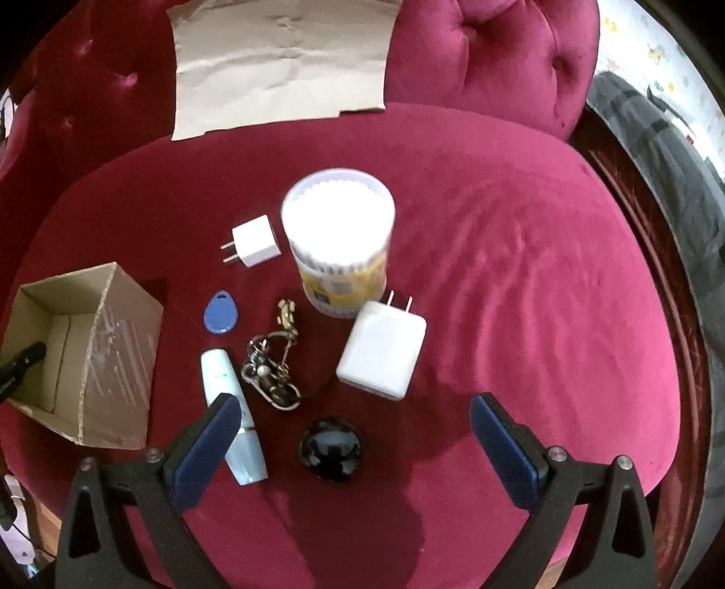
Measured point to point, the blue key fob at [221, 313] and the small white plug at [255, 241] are 5.9 cm apart.
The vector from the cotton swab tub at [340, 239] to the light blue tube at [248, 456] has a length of 13.1 cm.
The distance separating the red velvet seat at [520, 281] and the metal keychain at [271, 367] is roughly 21.0 cm.
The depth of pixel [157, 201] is 23.5 cm.
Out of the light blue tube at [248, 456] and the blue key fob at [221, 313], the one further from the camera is the blue key fob.
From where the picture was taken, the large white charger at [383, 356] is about 15.9 cm away.
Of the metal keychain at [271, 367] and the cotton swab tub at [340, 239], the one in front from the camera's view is the cotton swab tub.
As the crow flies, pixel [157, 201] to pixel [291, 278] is 20.4 cm.
